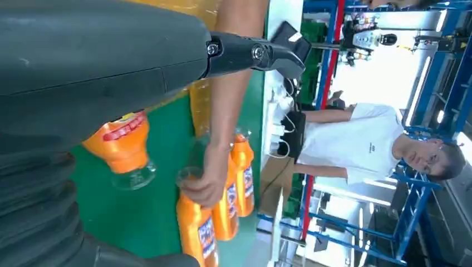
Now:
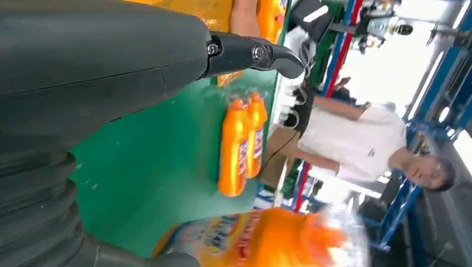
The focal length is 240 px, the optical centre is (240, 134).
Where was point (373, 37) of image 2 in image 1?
[359, 49]
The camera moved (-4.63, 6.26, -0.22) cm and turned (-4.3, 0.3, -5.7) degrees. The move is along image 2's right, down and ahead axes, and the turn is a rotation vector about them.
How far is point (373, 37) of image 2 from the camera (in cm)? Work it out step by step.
Match in image 1: (359, 49)
Lens distortion: small
Without the rotation = (359, 49) rotated by (4.3, -0.3, 5.7) degrees = (370, 41)
Shift in y = 41 - 37 = 4 px, too small to triangulate
Depth by eye ~ 322.5 cm
